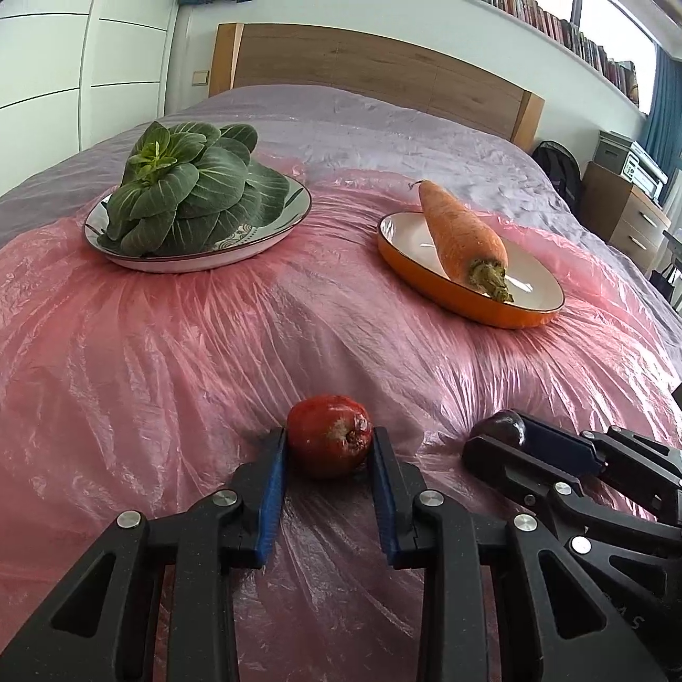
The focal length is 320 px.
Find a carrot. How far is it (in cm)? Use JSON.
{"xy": [460, 236], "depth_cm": 20.0}
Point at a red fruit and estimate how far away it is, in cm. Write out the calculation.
Location: (329, 444)
Opposite edges: (329, 394), (329, 479)
Size in pixels = 479 - 394 = 85 px
Physical size: about 2.9 cm
Distance from the camera = focal length * physical size / size in pixels = 320 * 2.9 / 85 = 10.9 cm
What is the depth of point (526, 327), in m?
0.191
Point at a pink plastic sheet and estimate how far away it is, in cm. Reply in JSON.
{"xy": [114, 394], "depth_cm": 10.5}
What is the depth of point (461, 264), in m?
0.197
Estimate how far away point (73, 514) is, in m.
0.071
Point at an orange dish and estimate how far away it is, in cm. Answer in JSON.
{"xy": [481, 310], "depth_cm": 18.7}
